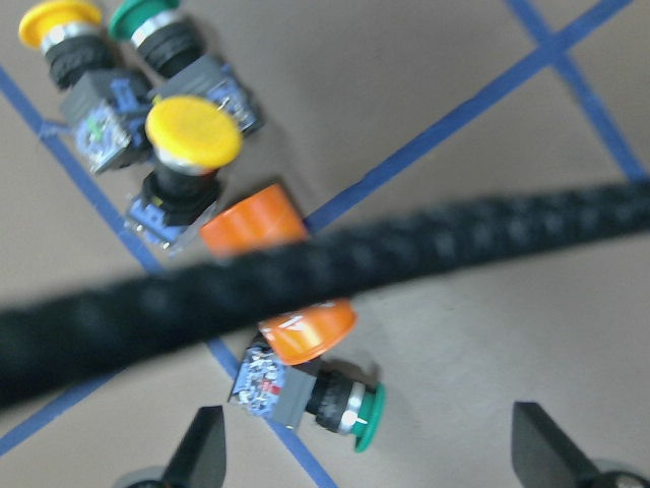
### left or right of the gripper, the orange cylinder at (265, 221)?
Left.

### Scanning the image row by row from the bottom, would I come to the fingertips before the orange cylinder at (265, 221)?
Yes.

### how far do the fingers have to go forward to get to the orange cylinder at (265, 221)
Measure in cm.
Roughly 6.8 cm.

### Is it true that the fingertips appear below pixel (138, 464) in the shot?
No.

